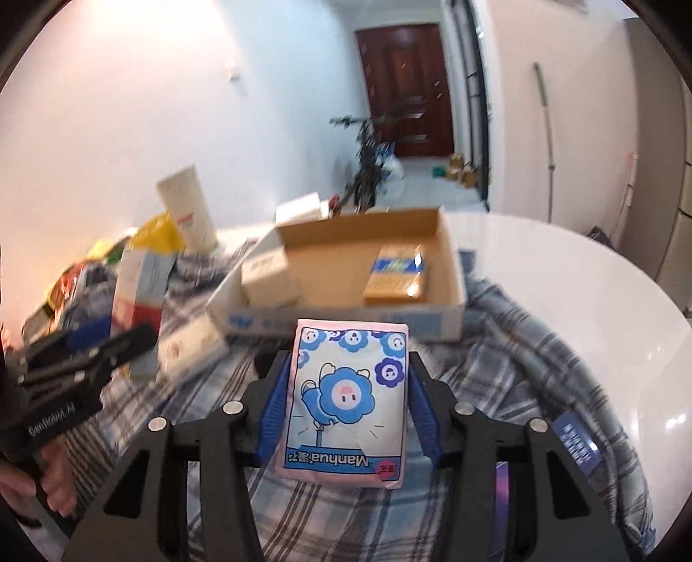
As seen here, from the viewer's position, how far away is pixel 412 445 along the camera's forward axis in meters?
0.14

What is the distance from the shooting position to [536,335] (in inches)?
6.72

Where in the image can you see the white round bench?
[606,302]

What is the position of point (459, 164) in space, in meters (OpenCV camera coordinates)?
(1.353, -1.470, 2.695)

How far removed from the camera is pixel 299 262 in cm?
35.6

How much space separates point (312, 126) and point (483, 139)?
1.47 m

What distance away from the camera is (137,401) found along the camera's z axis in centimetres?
20.6

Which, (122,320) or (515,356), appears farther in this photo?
(515,356)

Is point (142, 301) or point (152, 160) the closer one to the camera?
point (142, 301)

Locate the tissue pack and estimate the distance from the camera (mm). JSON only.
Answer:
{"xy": [346, 402], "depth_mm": 99}

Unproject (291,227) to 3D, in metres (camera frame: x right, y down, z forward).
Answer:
(-0.079, -0.090, 0.379)

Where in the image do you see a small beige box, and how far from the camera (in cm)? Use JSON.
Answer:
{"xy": [268, 276], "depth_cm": 26.5}

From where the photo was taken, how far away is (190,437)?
0.205 feet

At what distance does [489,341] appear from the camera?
0.18 m

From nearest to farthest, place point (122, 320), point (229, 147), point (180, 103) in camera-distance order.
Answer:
point (122, 320)
point (180, 103)
point (229, 147)

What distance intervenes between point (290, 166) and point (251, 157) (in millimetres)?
407

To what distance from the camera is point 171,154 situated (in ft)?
2.44

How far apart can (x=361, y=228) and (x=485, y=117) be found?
7.345ft

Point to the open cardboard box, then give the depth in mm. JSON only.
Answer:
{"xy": [454, 276], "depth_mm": 208}

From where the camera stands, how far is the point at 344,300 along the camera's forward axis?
27.6 cm

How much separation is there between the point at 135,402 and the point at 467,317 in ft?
1.16
